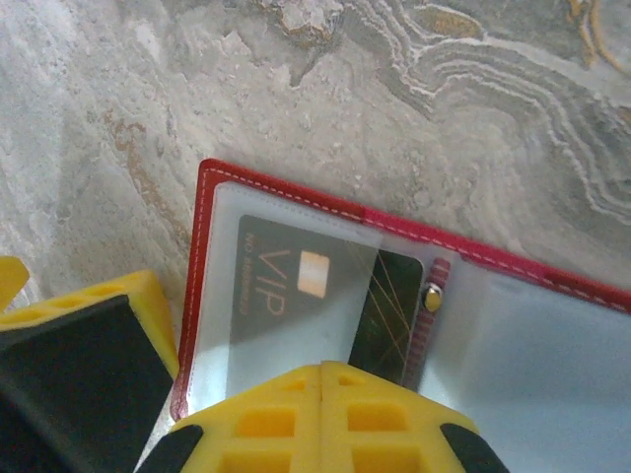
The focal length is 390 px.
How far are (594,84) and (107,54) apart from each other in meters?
0.163

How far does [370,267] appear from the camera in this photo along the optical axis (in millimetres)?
101

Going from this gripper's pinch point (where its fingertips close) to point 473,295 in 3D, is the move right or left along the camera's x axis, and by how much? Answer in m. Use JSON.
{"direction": "right", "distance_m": 0.036}

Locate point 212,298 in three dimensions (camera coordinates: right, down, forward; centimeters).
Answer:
(-3.7, 2.1, 13.5)

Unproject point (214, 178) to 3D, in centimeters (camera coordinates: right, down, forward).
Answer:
(-3.4, -1.9, 12.7)

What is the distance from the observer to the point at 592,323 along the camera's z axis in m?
0.078

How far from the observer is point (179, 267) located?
146mm

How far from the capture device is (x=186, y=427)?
2.54 inches

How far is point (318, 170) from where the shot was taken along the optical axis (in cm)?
10.8

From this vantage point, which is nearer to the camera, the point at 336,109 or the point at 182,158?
the point at 336,109

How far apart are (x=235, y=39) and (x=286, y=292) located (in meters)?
0.079

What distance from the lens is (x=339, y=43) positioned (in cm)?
9.9

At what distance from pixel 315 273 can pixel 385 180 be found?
33 millimetres

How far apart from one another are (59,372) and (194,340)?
0.175 feet

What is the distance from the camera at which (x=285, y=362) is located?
0.122m

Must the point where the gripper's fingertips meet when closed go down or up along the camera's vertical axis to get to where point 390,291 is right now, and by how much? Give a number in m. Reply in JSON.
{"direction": "up", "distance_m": 0.021}

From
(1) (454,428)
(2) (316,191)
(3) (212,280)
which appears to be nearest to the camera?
(1) (454,428)

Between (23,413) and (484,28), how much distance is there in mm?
136

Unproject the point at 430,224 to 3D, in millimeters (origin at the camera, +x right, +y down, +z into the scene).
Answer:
(27, -3, 93)

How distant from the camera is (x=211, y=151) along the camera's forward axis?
129 mm

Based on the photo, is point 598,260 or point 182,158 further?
point 182,158

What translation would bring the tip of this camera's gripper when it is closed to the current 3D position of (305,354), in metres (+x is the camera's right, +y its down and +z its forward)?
(-0.005, 0.000, 0.024)

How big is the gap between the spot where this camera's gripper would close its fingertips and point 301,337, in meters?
0.025

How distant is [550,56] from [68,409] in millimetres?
137

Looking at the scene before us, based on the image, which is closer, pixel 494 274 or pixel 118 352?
pixel 494 274

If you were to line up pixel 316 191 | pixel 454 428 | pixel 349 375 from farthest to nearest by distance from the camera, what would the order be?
pixel 316 191 → pixel 349 375 → pixel 454 428

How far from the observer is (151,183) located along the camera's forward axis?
0.487 feet
